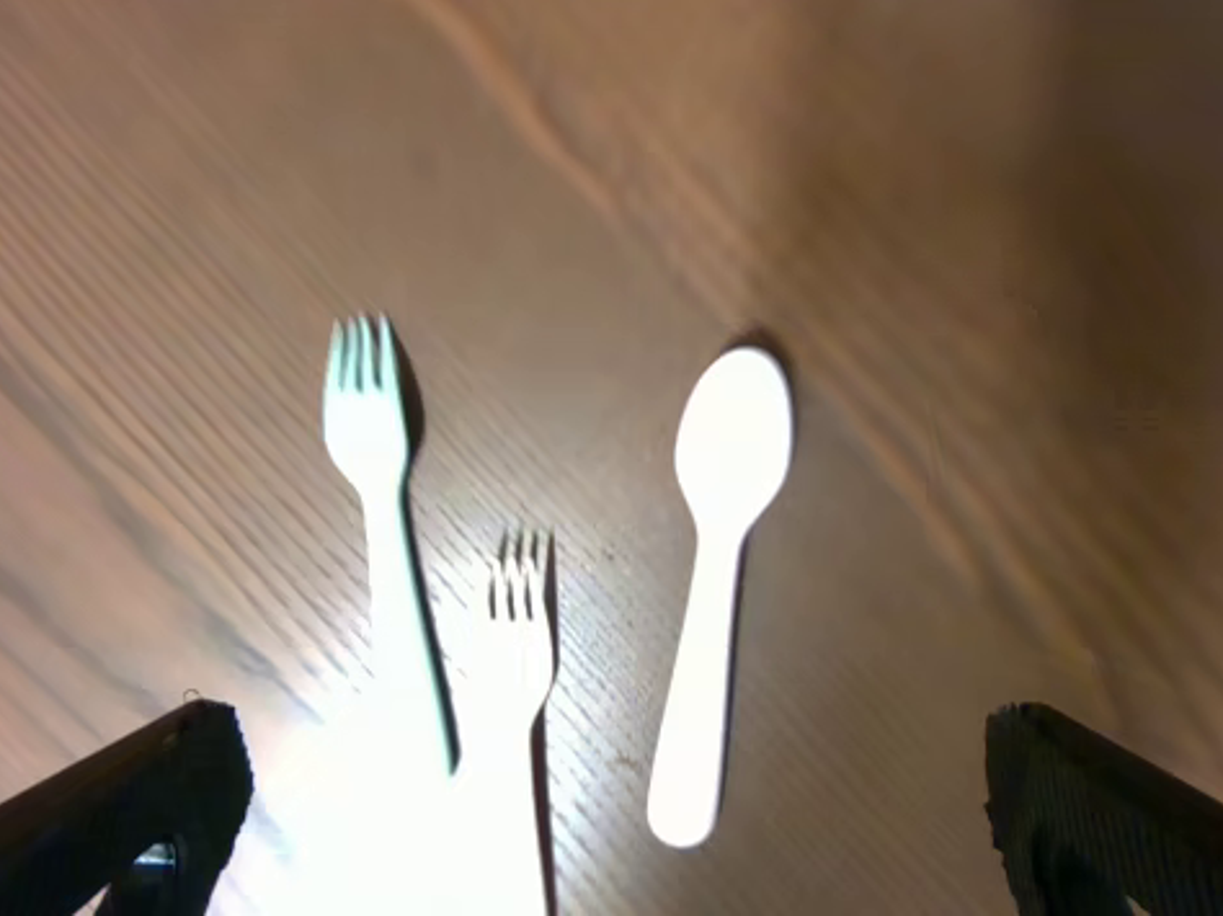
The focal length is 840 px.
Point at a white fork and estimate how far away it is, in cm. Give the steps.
Position in the image: (365, 414)
Edges: (349, 322), (415, 769)
Size in the image = √((415 - 349)² + (769 - 322)²) = 452 px
Physical size ≈ 15.2 cm
Depth = focal length · physical size / size in the image = 840 · 15.2 / 452 = 28.2 cm
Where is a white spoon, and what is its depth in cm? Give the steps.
Position in the image: (736, 416)
Edges: (656, 835), (753, 349)
Size in the image = √((753 - 656)² + (835 - 349)²) = 496 px
Physical size ≈ 16.1 cm
Depth = focal length · physical size / size in the image = 840 · 16.1 / 496 = 27.3 cm
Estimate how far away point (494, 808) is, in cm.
28.2
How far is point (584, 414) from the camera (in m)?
0.27
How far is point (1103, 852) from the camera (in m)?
0.07
